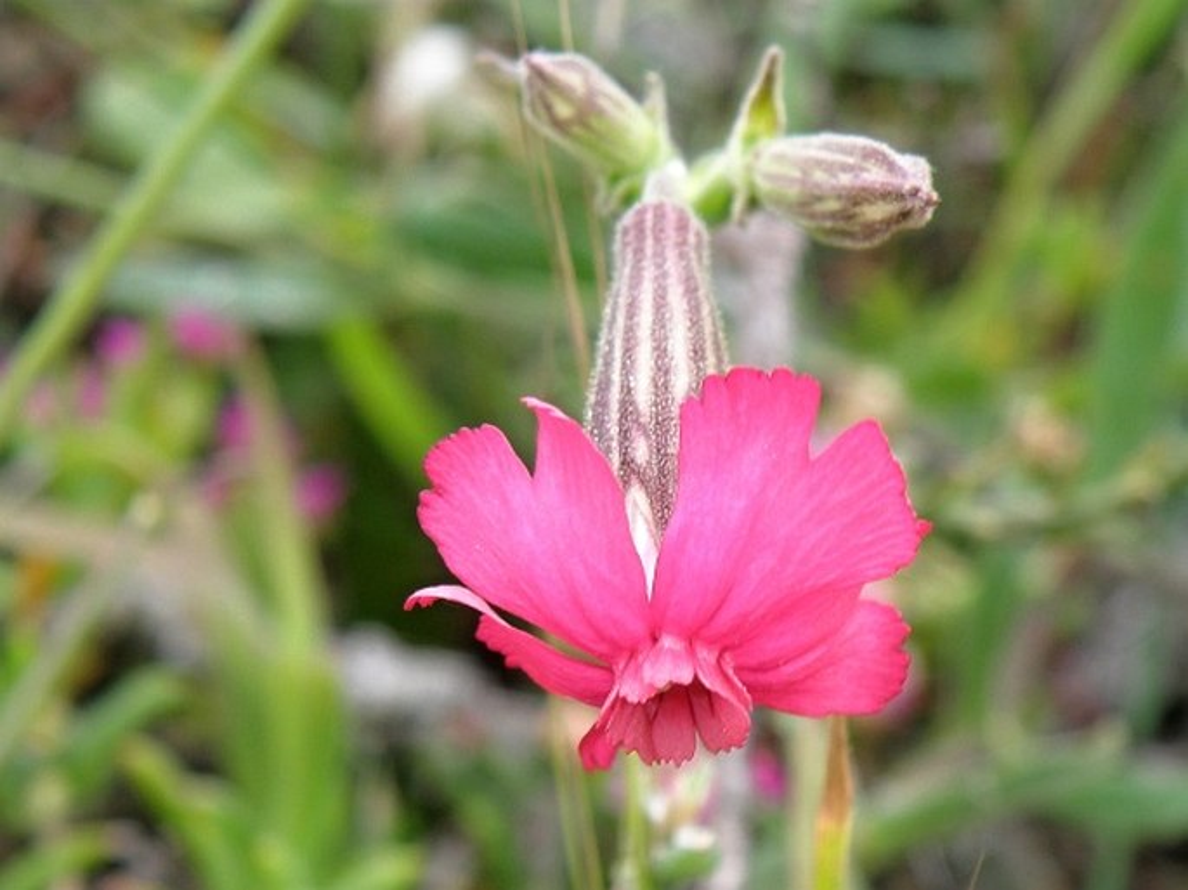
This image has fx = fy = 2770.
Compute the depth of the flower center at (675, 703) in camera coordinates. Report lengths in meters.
Around 0.12 m.
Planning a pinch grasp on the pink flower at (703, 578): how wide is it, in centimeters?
I'd estimate 2 cm.
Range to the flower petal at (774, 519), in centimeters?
Close to 11 cm.
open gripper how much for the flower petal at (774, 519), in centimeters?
Somewhere near 1 cm.
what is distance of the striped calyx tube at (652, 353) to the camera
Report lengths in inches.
5 in or so.
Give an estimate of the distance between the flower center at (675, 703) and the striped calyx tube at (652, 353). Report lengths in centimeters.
It's about 2 cm.
